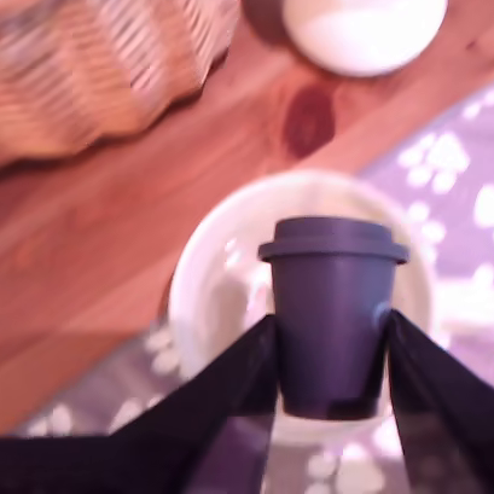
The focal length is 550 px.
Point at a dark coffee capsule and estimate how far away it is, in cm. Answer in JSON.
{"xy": [332, 319], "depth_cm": 11.1}
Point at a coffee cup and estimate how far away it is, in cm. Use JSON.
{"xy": [208, 277], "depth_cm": 20.7}
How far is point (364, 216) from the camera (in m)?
0.186
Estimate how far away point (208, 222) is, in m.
0.197
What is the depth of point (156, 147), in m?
0.274
